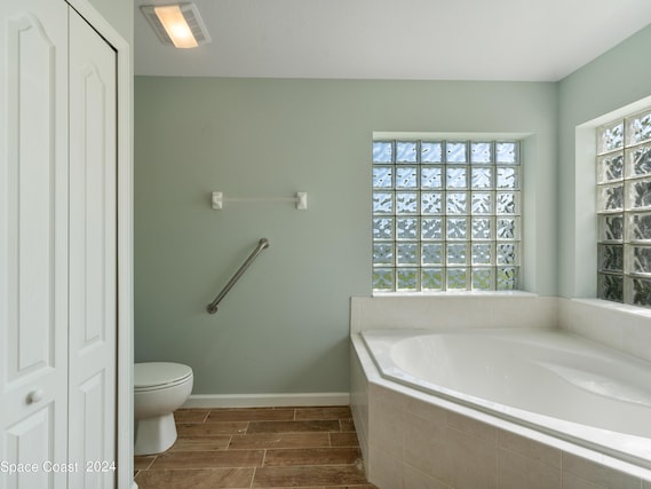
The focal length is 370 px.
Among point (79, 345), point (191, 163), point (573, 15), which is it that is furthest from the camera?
point (191, 163)

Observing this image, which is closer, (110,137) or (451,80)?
(110,137)

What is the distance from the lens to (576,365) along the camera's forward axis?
81.9 inches

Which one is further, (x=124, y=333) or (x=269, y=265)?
(x=269, y=265)

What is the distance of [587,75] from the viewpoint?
231cm

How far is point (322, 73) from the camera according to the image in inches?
95.1

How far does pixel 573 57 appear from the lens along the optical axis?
224 cm

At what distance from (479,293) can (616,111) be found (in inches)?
52.7

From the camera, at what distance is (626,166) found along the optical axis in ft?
7.34

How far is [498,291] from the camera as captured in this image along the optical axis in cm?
272

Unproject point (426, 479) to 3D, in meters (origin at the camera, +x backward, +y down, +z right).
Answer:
(-1.53, 0.97, 0.41)

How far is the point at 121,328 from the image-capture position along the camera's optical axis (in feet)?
4.85

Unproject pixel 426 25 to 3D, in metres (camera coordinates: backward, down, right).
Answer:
(-1.90, -1.12, 0.52)

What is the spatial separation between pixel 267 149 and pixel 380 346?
1.45 meters

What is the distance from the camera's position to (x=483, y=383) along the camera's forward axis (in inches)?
88.4

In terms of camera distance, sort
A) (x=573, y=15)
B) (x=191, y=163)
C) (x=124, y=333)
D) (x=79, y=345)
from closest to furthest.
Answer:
(x=79, y=345)
(x=124, y=333)
(x=573, y=15)
(x=191, y=163)

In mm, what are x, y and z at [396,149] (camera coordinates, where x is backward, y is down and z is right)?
(-2705, -694, 517)

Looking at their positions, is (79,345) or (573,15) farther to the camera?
(573,15)

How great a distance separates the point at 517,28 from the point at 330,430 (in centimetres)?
243

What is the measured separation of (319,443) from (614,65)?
268 centimetres

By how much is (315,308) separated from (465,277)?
3.72 feet

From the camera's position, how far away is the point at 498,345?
2329mm

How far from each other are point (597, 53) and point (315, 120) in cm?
171
